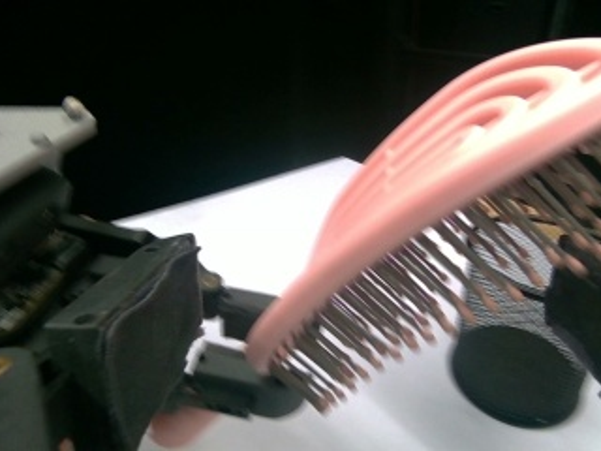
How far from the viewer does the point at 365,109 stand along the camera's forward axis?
1.485 m

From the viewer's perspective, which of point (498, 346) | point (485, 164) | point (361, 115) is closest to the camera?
point (485, 164)

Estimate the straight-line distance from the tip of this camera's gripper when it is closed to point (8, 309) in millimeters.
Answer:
115

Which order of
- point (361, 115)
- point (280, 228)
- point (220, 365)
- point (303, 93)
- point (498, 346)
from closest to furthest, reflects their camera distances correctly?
1. point (220, 365)
2. point (498, 346)
3. point (280, 228)
4. point (303, 93)
5. point (361, 115)

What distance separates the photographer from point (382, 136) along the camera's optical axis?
57.64 inches

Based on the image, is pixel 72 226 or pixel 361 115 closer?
pixel 72 226

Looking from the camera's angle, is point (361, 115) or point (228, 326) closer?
point (228, 326)

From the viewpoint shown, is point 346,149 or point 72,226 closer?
point 72,226

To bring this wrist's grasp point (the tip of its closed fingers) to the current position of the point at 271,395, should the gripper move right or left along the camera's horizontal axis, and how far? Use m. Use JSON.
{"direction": "left", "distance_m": 0.028}

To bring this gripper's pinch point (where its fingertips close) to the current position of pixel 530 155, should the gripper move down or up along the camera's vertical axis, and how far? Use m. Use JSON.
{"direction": "up", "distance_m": 0.018}

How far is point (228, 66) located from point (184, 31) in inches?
5.74

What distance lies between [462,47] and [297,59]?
1.738ft

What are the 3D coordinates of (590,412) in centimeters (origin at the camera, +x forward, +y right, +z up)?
(23.3, 17.7, -11.4)

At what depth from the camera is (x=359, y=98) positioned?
1455 mm

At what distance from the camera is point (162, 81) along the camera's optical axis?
3.609ft

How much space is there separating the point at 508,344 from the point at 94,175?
1.110m

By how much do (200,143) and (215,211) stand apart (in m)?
0.797

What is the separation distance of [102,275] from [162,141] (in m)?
1.084

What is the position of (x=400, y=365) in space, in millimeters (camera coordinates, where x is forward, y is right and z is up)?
(274, 69, -96)

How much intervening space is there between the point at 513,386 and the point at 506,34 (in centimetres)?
140.1

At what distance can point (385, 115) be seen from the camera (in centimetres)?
142.3

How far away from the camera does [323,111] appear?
1.403m

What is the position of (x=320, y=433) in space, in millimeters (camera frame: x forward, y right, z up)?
(236, 12, -121)

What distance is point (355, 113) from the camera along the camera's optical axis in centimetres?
147.4

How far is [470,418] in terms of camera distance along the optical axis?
236 millimetres

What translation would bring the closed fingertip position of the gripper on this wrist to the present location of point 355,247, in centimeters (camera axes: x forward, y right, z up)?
(-3.6, -0.9, 0.3)

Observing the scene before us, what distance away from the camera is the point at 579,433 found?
0.728 feet
